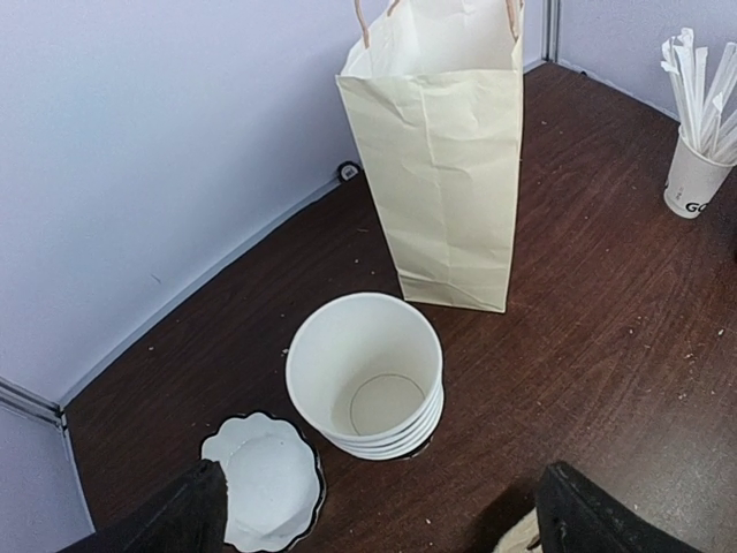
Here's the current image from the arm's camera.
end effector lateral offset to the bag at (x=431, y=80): 1 inch right
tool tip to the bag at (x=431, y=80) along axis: 6 inches
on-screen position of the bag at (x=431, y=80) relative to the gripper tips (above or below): above
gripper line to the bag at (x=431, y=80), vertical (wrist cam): 4 inches up
